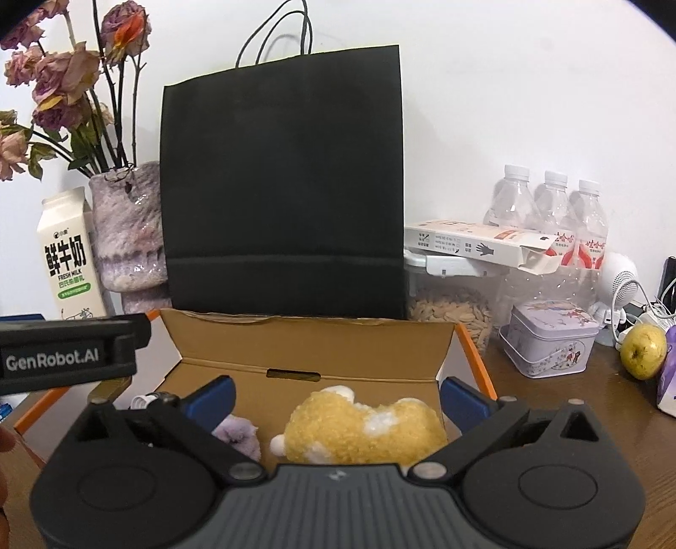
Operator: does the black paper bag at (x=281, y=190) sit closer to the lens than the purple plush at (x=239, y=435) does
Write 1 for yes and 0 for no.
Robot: 0
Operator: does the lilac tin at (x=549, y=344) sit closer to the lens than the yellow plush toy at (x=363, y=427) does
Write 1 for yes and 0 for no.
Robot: 0
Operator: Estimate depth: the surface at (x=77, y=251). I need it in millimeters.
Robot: 282 millimeters
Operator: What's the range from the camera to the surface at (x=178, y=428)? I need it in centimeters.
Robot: 6.8 centimeters
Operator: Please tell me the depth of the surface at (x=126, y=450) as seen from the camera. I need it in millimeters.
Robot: 53 millimeters
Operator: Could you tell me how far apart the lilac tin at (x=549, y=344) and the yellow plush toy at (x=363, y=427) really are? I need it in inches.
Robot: 9.4 inches
